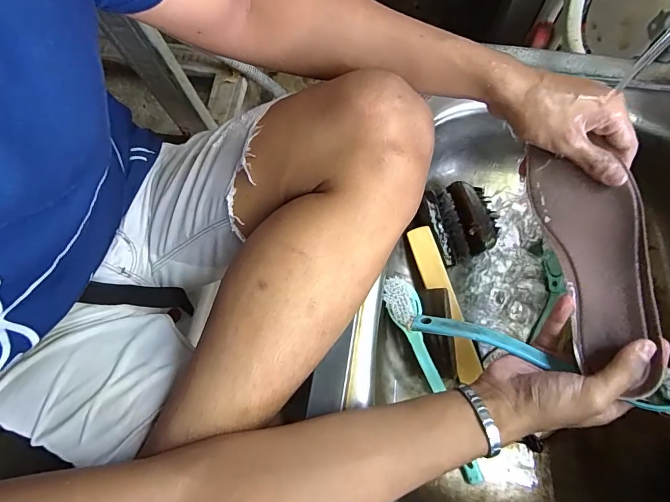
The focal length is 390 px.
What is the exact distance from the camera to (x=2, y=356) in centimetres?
25.1

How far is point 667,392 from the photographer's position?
0.29 metres

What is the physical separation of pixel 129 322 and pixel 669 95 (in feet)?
2.18

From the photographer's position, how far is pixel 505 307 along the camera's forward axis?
1.635 ft

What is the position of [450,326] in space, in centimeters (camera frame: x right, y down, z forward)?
(11.5, 7.4, 38.4)

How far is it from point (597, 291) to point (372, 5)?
0.32 meters

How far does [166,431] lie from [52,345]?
16.9 centimetres

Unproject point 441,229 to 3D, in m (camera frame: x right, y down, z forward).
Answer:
(0.137, -0.028, 0.495)

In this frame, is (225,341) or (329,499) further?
(225,341)

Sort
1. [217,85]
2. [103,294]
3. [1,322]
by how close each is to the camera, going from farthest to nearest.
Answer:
[217,85] → [103,294] → [1,322]

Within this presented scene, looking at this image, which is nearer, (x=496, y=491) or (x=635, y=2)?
(x=496, y=491)

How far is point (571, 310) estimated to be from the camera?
1.093ft

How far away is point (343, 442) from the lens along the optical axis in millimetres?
294

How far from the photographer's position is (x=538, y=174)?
0.37 m

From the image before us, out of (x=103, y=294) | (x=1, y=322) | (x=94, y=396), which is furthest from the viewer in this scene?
(x=103, y=294)

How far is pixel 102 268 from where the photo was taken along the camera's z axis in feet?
1.35

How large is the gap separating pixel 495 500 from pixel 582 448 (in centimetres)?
13.5

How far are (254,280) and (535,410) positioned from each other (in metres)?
0.24

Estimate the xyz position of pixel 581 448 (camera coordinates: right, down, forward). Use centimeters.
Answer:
(29.9, 23.9, 46.8)

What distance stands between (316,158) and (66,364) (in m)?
0.31

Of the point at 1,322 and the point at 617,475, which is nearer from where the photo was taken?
the point at 1,322

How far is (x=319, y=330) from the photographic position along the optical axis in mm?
316

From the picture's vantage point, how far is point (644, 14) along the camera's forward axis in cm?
62.4
